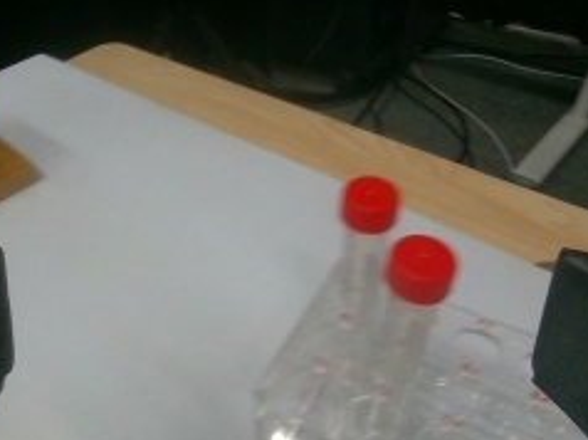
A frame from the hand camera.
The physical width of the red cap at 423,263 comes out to 2 cm.
